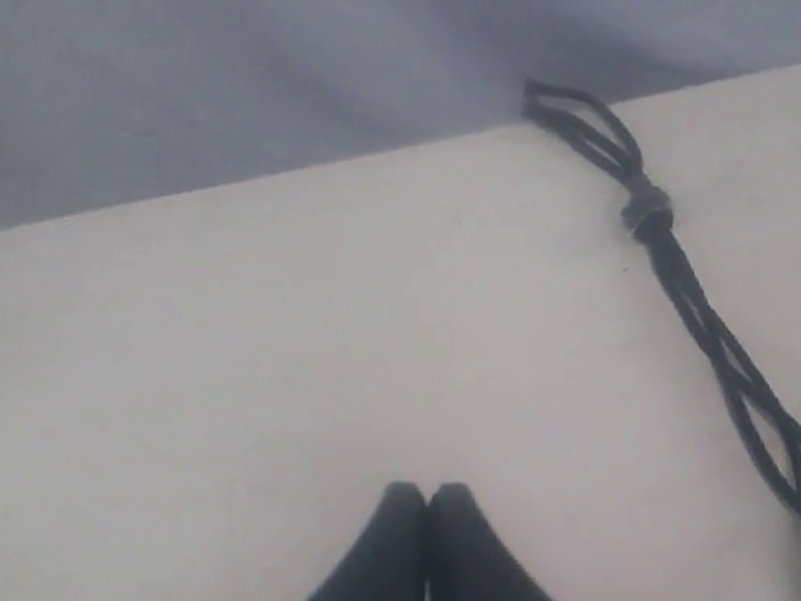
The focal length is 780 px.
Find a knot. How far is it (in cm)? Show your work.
Pixel: (647, 205)
Endpoints: (622, 211), (667, 197)
Apparent size = √((667 - 622)² + (211 - 197)²) = 47 px
Physical size ≈ 3.0 cm
Depth = focal length × physical size / apparent size = 780 × 3.0 / 47 = 49.8 cm
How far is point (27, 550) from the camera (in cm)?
40.3
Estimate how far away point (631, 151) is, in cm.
56.2
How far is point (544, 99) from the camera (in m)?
0.617
